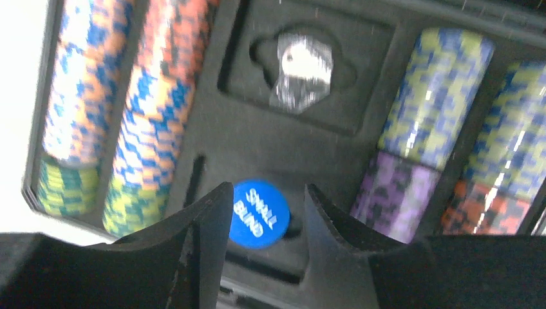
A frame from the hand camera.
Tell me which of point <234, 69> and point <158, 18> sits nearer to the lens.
point <158, 18>
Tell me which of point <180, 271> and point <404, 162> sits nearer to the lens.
point <180, 271>
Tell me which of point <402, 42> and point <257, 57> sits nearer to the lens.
point <402, 42>
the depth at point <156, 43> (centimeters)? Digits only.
15.6
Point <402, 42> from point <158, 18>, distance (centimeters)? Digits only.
13.7
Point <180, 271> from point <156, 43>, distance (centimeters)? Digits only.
13.1
